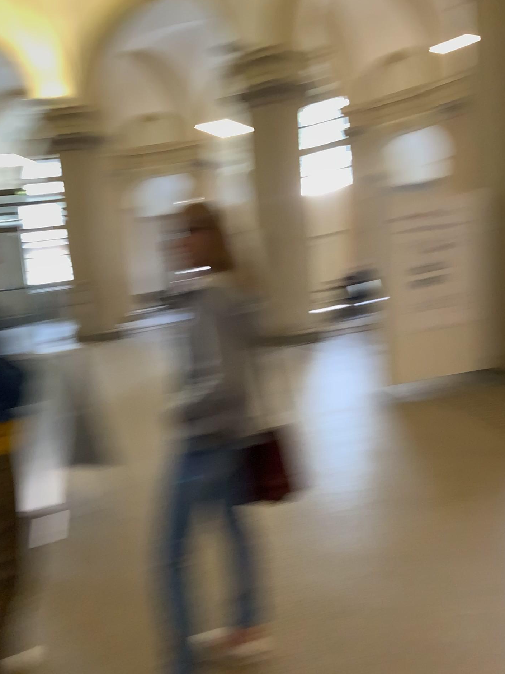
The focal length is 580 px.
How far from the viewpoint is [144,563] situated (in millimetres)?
1928

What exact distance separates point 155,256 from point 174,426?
1.86 ft

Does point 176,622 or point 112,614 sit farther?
point 112,614

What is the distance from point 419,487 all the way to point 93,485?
2.16 m

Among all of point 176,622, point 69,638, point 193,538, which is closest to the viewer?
point 176,622

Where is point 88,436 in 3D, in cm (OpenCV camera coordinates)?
(-120, 73, 421)

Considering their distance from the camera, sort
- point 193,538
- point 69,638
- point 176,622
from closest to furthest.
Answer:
point 176,622, point 69,638, point 193,538

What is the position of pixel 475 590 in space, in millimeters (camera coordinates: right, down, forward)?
(937, 1064, 2420)

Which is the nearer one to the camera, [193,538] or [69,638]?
[69,638]

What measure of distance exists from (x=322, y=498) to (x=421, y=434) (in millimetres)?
1358

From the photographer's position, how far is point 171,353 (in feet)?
5.67

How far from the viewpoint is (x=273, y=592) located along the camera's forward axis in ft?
8.28

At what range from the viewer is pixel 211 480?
76.9 inches

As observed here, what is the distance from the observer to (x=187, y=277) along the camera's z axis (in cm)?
181

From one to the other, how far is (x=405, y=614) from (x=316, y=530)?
2.67 feet

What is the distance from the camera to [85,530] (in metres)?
3.28

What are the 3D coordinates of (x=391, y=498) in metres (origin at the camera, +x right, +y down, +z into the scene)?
(0.82, 0.95, 3.38)

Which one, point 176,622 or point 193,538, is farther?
point 193,538

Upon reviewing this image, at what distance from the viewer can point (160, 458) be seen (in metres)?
1.84

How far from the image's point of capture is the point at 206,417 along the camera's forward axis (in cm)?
180

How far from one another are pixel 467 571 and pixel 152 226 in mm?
2017

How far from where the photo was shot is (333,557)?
9.10 ft

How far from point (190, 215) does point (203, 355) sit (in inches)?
19.2
